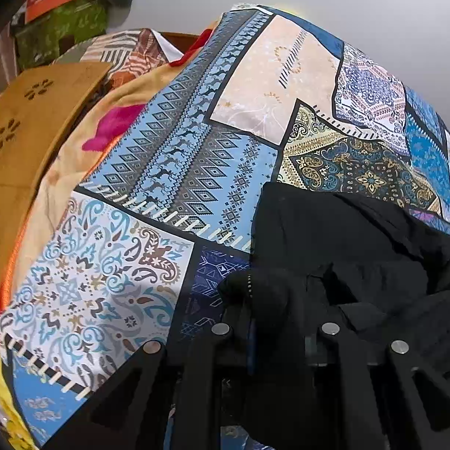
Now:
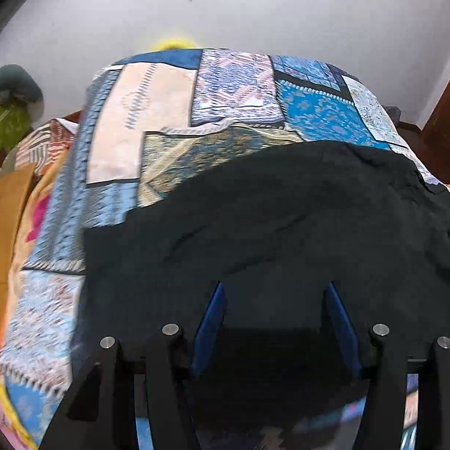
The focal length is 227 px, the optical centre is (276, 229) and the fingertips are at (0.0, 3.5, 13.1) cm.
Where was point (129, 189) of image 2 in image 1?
[266, 154]
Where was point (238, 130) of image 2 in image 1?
[386, 151]
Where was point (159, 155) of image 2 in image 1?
[308, 133]
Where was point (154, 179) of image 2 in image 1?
[299, 157]
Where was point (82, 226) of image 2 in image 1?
[193, 169]
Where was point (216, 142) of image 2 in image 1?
[362, 151]
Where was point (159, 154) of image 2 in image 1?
[308, 132]
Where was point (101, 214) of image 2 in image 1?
[226, 167]
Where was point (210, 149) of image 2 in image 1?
[356, 155]
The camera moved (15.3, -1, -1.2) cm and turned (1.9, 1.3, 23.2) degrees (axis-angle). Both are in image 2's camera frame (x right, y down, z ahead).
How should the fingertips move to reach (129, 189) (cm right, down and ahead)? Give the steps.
Same point in image 1: (266, 154)
Lens distortion: too large to triangulate
Depth by eye ≈ 25.3 cm
Right of the camera ≈ -19.6 cm
Down from the camera ≈ -5.3 cm
Offset = (right, down, depth) - fingertips = (-19.6, -5.3, 25.3) - (0.0, 3.5, 13.1) = (-19.6, -8.8, 12.2) cm
Between the fingers? no
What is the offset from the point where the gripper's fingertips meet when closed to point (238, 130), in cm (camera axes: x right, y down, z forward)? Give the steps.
Same point in image 1: (386, 151)
Lens distortion: too large to triangulate
Depth by eye ≈ 30.7 cm
Right of the camera ≈ -5.6 cm
Down from the camera ≈ -14.5 cm
Offset = (right, down, depth) - fingertips = (-5.6, -14.5, 30.7) - (0.0, 3.5, 13.1) = (-5.6, -18.0, 17.6) cm
Between the fingers? no
